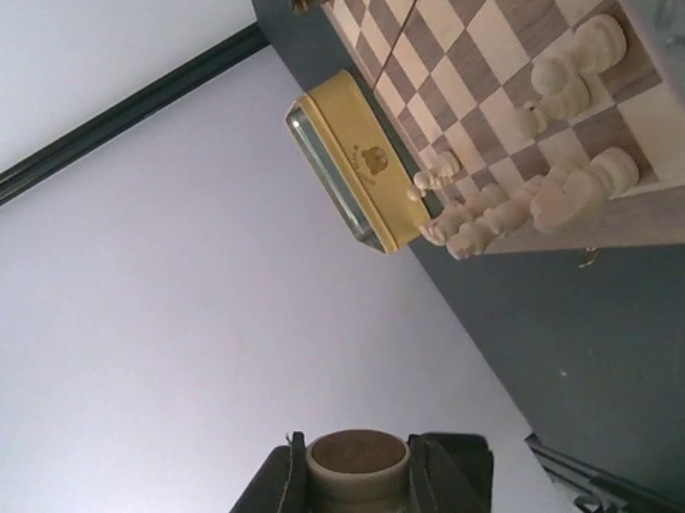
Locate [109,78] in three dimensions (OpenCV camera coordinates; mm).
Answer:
(-334, -255, 794)

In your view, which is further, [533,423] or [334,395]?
[334,395]

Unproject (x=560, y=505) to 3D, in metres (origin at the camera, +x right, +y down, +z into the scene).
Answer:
(0.303, 0.345, 0.748)

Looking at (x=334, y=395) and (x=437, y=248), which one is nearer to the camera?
(x=437, y=248)

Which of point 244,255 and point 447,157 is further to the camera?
point 244,255

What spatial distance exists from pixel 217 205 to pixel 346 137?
1.184ft

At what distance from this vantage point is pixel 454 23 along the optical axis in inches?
9.81

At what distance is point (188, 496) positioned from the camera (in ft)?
2.49

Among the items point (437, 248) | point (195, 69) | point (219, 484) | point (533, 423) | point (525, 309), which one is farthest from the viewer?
point (195, 69)

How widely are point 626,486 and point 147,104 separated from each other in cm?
79.4

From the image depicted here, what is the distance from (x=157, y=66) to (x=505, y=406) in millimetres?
712

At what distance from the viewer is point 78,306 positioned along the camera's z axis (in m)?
0.81

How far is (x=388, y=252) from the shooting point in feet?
1.83

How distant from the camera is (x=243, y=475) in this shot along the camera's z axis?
76.3 centimetres

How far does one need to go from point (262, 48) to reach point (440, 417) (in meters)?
0.62

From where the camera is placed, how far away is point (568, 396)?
0.49 metres

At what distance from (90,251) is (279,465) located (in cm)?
83.9

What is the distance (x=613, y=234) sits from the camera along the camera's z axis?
23.0 cm

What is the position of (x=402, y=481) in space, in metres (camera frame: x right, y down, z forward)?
(0.009, 0.035, 0.083)

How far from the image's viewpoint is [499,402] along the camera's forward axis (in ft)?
2.53

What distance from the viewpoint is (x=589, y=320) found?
0.36 metres

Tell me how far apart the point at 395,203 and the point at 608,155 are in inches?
14.07

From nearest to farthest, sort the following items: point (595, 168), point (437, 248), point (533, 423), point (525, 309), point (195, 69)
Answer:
1. point (595, 168)
2. point (525, 309)
3. point (437, 248)
4. point (533, 423)
5. point (195, 69)
